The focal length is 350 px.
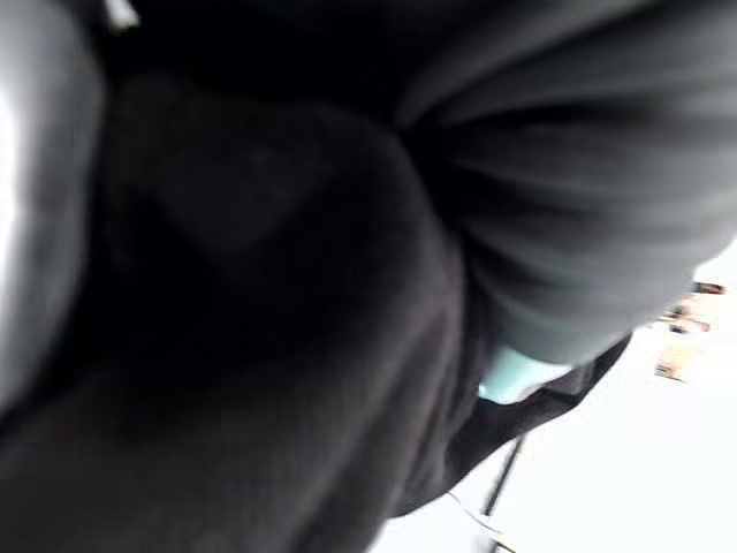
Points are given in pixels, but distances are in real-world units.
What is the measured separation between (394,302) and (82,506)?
0.067 m

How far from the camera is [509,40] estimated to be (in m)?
0.054

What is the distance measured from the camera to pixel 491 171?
69 millimetres

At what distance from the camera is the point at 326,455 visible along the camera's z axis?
6.1 centimetres

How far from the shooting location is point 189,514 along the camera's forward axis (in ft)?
0.205

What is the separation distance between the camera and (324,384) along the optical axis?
0.205 feet

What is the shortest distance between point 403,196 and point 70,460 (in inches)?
3.27

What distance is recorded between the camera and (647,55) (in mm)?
50

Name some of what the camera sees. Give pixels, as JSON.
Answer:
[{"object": "black cloth", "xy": [229, 346]}]

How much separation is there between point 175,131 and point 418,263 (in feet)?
0.191

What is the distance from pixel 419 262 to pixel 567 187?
0.031 metres

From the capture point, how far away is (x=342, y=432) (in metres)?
0.063

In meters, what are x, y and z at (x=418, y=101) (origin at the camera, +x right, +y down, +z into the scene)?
(0.008, -0.035, 0.066)

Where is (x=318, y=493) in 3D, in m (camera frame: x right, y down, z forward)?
(-0.011, 0.036, 0.062)

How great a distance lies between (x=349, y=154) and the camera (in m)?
0.071
